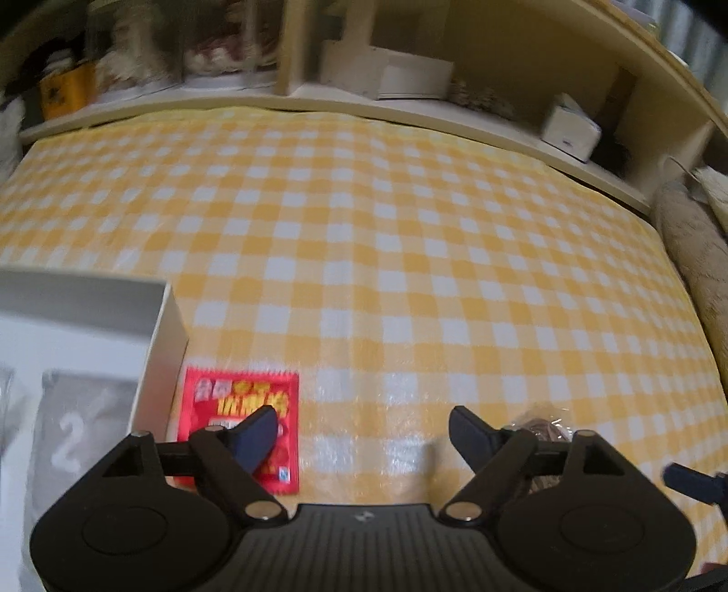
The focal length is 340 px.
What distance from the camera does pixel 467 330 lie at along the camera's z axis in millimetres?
221

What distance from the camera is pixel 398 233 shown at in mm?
261

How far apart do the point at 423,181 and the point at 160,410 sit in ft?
0.988

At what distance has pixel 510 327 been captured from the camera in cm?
22.9

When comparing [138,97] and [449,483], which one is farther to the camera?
[138,97]

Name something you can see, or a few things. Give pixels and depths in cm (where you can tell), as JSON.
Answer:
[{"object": "grey pouch", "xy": [77, 437]}, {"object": "white box", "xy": [164, 345], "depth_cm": 13.9}, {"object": "red snack sachet", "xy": [228, 406], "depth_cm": 16.6}]

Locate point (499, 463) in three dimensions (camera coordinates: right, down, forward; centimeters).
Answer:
(3.6, 3.4, 7.9)

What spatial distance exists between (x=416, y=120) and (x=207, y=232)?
0.321 metres

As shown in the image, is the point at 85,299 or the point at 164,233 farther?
the point at 164,233

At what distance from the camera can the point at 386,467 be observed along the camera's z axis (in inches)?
6.53

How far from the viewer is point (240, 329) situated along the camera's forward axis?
0.192 m

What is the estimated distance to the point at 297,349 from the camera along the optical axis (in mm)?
193

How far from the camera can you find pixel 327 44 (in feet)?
1.221

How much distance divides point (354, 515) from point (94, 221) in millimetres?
304

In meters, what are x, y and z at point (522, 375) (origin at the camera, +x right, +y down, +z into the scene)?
(0.106, 0.028, 0.208)

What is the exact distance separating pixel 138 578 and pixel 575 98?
2.875ft

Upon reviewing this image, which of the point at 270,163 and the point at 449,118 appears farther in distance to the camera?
the point at 449,118

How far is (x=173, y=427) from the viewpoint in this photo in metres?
0.154
